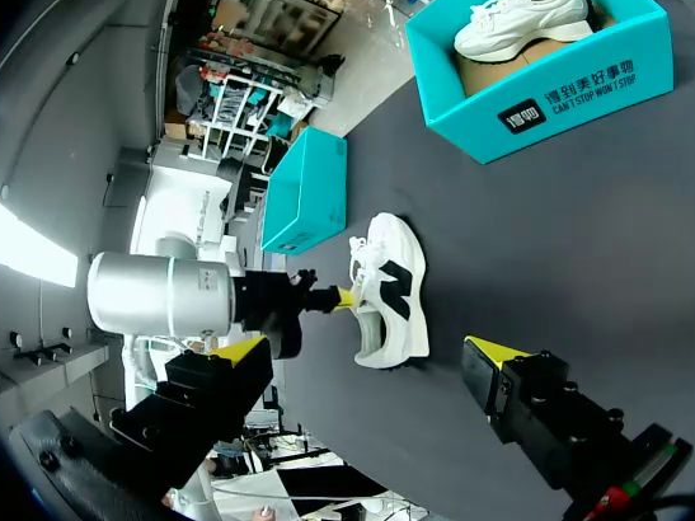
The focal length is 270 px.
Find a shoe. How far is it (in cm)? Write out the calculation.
Pixel: (389, 267)
Edges: (353, 292), (419, 289)
Span in pixels = √((419 − 353)² + (292 − 289)²) = 66 px
Actual span ≈ 11.4 cm
Depth = focal length × actual span ÷ span in pixels = 270 × 11.4 ÷ 66 = 46.6 cm
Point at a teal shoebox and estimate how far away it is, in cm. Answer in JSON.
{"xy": [535, 102], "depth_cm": 24.0}
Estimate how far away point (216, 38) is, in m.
2.129
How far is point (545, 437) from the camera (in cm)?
3.9
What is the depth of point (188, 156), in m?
4.050
